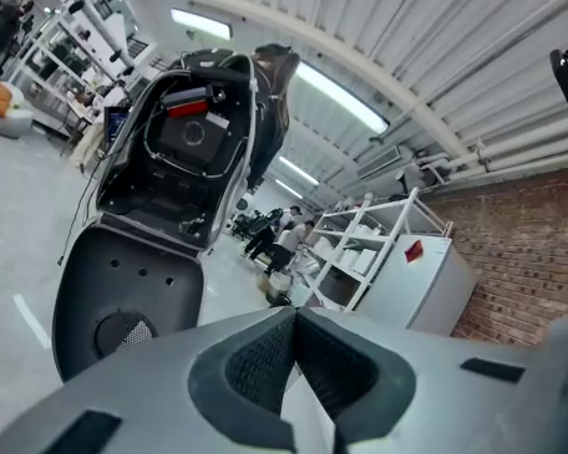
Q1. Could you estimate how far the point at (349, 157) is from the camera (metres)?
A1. 3.59 meters.

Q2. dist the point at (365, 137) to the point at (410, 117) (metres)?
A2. 0.94 meters.

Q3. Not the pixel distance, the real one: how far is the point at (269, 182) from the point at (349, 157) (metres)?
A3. 2.69 meters.

